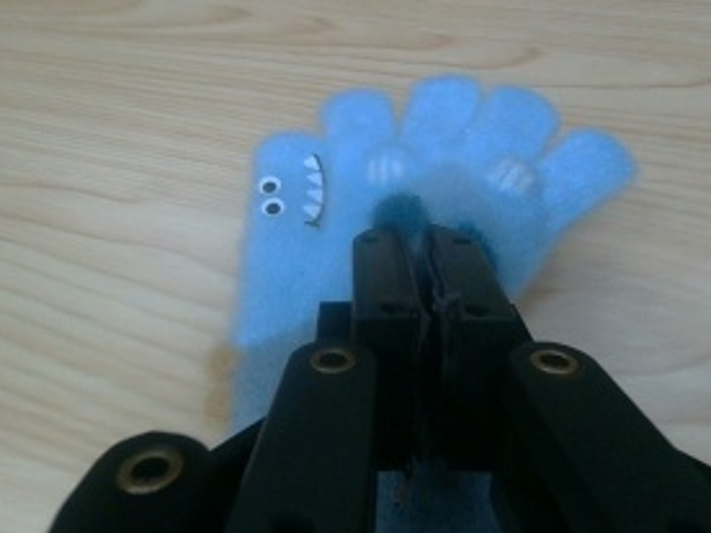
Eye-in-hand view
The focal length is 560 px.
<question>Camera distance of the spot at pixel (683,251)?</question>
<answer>Around 16.6cm.</answer>
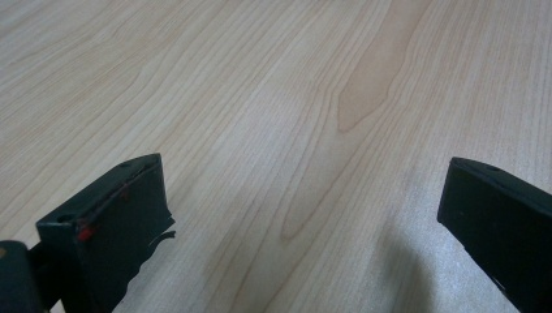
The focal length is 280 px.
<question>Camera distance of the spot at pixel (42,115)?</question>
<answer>Around 16.5cm.</answer>
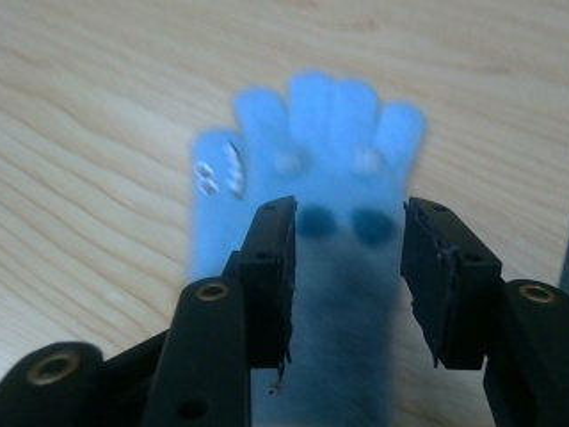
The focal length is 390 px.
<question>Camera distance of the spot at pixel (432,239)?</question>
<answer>Around 7.6cm.</answer>
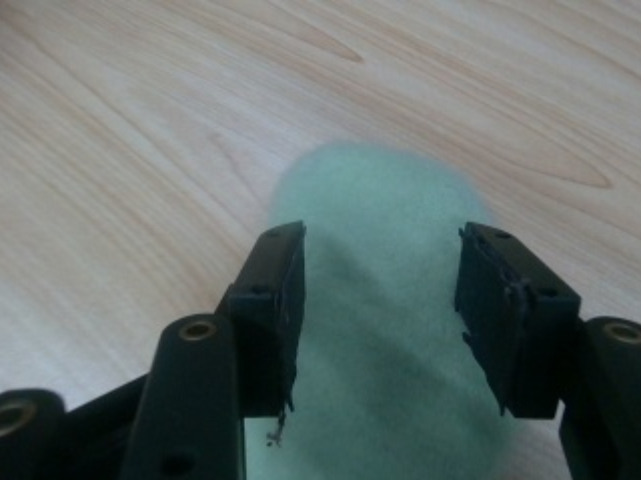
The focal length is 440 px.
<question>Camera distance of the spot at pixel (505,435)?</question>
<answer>Around 10.0cm.</answer>
